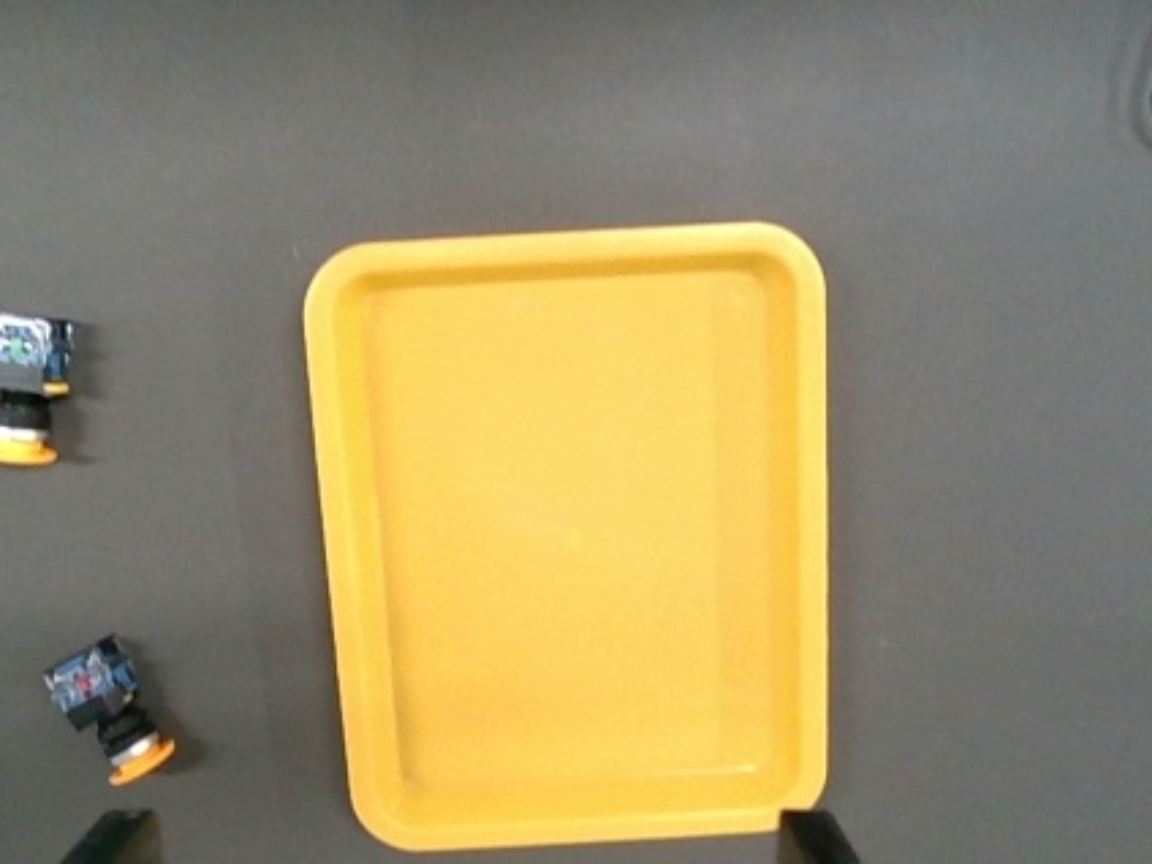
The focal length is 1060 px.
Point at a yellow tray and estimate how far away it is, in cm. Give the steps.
Location: (571, 536)
Endpoints: (560, 232), (594, 842)
Size in the image = √((594 − 560)² + (842 − 232)²) = 611 px
Real size ≈ 33.5 cm
Distance = focal length × real size / size in the image = 1060 × 33.5 / 611 = 58.1 cm
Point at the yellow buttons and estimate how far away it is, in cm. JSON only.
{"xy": [23, 389], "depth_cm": 54.7}
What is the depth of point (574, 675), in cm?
59.9
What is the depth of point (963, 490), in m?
0.581
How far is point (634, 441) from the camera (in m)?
0.574
